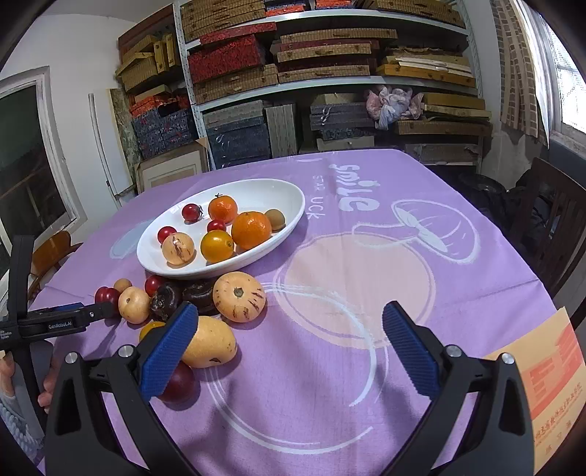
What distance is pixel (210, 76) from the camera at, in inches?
About 38.7 inches.
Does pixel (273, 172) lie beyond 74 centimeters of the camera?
Nope.
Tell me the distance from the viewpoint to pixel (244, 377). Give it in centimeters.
About 14.9 centimeters.
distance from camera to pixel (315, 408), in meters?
About 0.122 meters.
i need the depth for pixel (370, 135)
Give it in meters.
About 1.190 meters.
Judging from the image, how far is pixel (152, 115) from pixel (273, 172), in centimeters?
About 143.5 centimeters.
